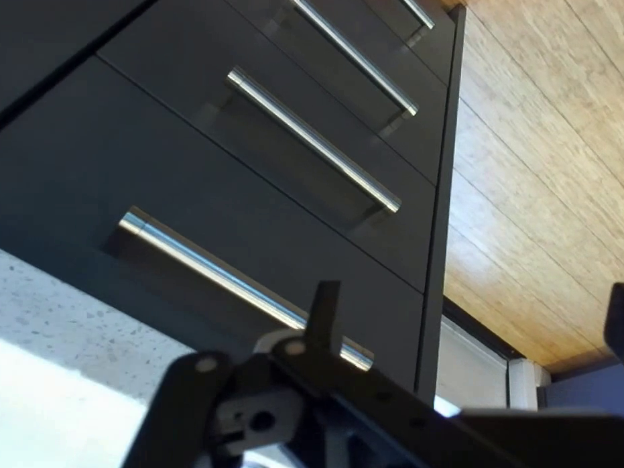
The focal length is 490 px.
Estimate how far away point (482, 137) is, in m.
1.075
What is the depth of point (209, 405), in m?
0.094
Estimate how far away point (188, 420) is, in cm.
9.0
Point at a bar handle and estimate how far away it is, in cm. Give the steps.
Position in the image: (240, 81)
Opposite edges: (230, 72), (397, 209)
Size in pixels = √((397 - 230)² + (209 - 72)²) = 216 px
True size ≈ 17.3 cm
Distance from the camera = focal length · true size / size in pixels = 490 · 17.3 / 216 = 39.2 cm
